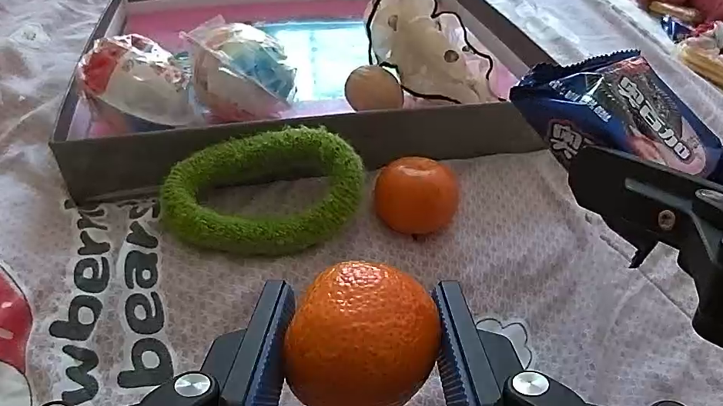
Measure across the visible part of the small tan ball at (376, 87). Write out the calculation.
Real span ≈ 3.2 cm
Opposite edges: (344, 89), (401, 86)
Span in pixels = √((401 - 344)² + (89 - 86)²) = 57 px
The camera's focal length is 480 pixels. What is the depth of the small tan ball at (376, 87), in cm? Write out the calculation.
Distance = focal length · real span / span in pixels = 480 · 3.2 / 57 = 26.9 cm
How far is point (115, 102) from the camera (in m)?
0.212
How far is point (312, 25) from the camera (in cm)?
36.7
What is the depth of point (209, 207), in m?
0.212
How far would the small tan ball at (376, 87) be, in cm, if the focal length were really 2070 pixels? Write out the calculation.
Distance = focal length · real span / span in pixels = 2070 · 3.2 / 57 = 116.2 cm
